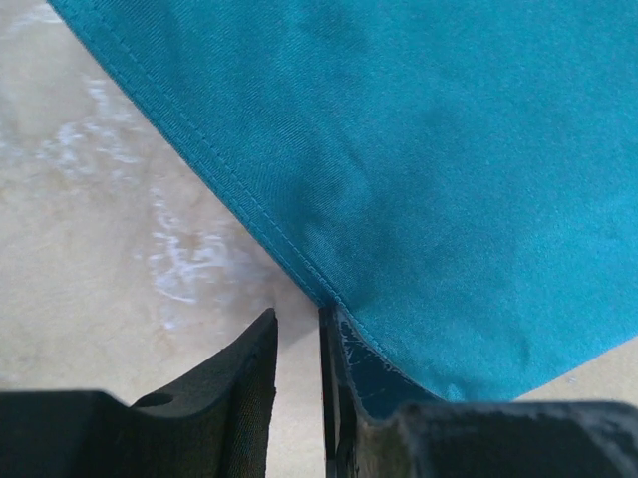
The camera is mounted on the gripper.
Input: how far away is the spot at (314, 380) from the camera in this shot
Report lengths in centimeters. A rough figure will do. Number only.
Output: 17
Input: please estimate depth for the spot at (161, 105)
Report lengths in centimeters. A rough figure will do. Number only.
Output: 12
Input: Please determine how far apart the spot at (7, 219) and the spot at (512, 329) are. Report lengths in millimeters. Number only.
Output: 172
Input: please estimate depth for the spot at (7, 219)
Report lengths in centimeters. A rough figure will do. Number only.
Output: 13
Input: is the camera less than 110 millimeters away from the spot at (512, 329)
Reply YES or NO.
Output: NO
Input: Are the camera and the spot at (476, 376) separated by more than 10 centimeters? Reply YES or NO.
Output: YES
